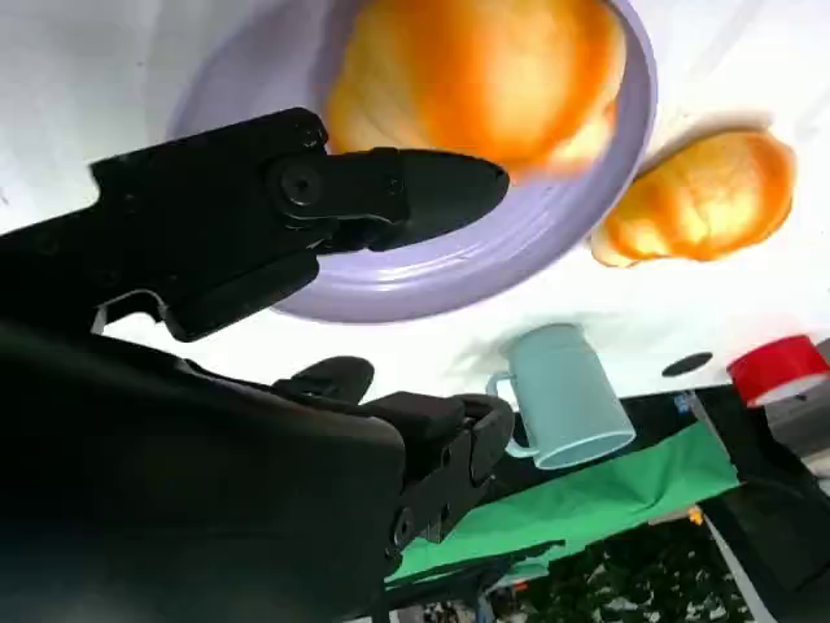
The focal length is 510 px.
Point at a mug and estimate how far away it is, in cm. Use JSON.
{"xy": [564, 396], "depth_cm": 38.1}
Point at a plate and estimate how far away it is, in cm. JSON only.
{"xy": [428, 278], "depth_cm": 29.0}
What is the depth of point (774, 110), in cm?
25.5
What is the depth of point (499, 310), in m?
0.365
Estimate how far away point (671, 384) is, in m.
0.627
